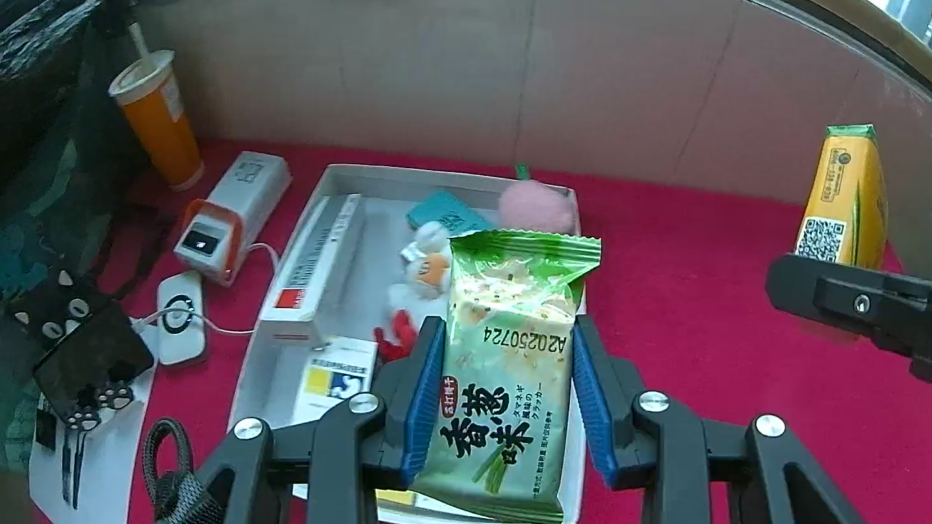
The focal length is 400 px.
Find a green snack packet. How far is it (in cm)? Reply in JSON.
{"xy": [512, 370], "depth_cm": 10.8}
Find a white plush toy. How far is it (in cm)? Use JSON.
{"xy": [422, 273], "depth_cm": 28.0}
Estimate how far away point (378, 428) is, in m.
0.074
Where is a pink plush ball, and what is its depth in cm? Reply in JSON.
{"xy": [535, 205], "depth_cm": 35.8}
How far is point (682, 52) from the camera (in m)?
0.341
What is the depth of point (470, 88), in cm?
39.4
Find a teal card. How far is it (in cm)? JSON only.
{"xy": [448, 212], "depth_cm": 36.7}
